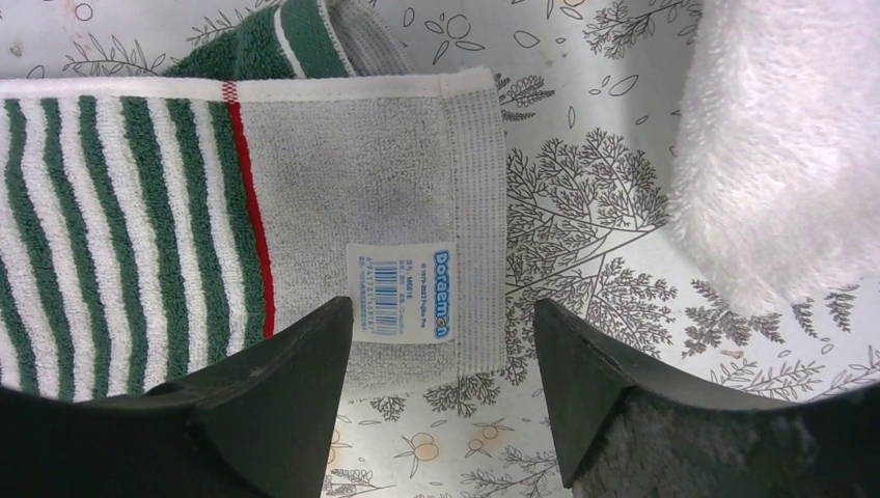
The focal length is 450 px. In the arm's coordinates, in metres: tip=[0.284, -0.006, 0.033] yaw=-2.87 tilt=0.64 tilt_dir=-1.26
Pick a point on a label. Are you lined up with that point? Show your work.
Label: at (400, 289)
Spot straight below the gripper: (443, 290)
Gap right in the picture ≈ -0.016 m
Gap up in the picture ≈ 0.000 m
Picture right, in the arm's axes = (cos(yaw), sin(yaw)) = (cos(-2.87), sin(-2.87)) = (-0.963, -0.268)
Picture up, in the arm's axes = (-sin(yaw), cos(yaw)) = (0.268, -0.963)
Move = gap right * picture right + gap up * picture up = -0.016 * (-0.963, -0.268) + 0.000 * (0.268, -0.963) = (0.015, 0.004) m
Goal = tip + move = (0.284, -0.006) + (0.015, 0.004) = (0.299, -0.002) m
Length of the move = sqrt(0.015^2 + 0.004^2) = 0.016 m
Lined up (within 0.02 m)? 0.016 < 0.02, so yes
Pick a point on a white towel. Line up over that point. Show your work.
White towel: at (778, 155)
Spot straight below the gripper: (443, 290)
Gap right in the picture ≈ 0.082 m
Gap up in the picture ≈ 0.050 m
Picture right, in the arm's axes = (cos(yaw), sin(yaw)) = (cos(-2.87), sin(-2.87)) = (-0.963, -0.268)
Picture up, in the arm's axes = (-sin(yaw), cos(yaw)) = (0.268, -0.963)
Move = gap right * picture right + gap up * picture up = 0.082 * (-0.963, -0.268) + 0.050 * (0.268, -0.963) = (-0.066, -0.070) m
Goal = tip + move = (0.284, -0.006) + (-0.066, -0.070) = (0.218, -0.076) m
Length of the move = sqrt((-0.066)^2 + (-0.070)^2) = 0.096 m
Lined up already (within 0.02 m)? 0.096 >= 0.02, so no
